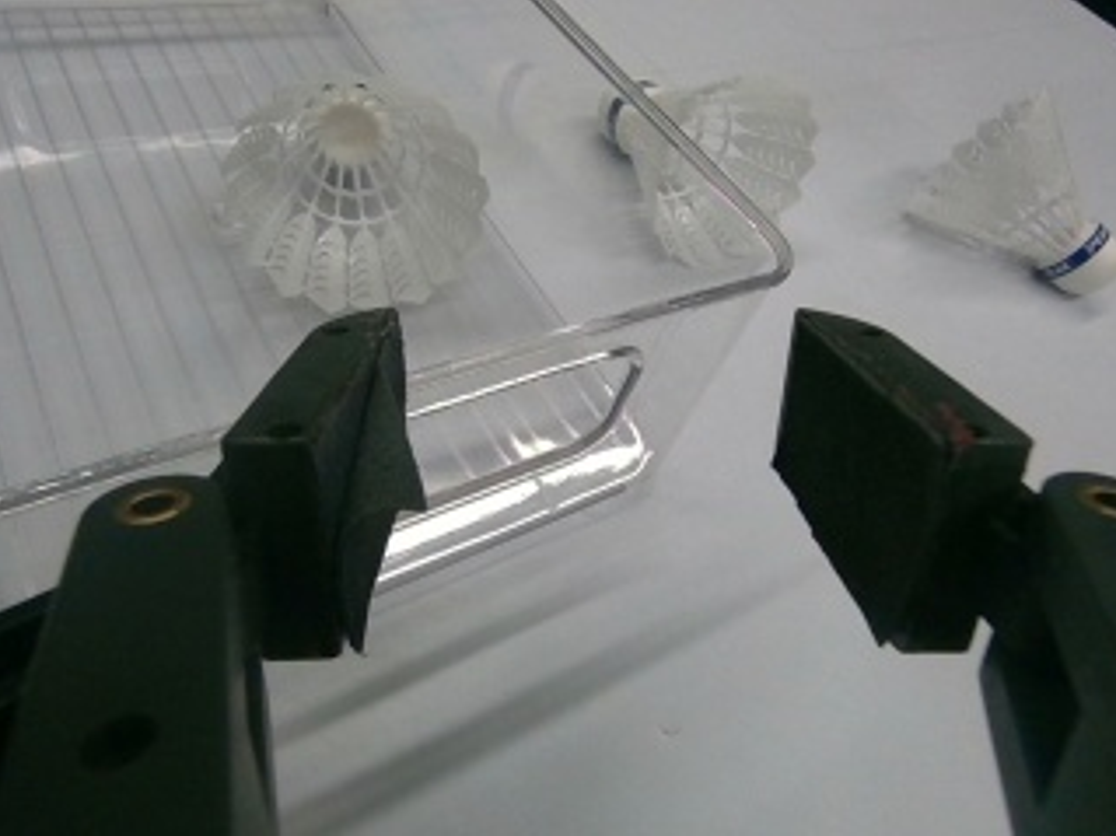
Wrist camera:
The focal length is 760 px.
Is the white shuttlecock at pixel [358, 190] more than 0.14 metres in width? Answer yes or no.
no

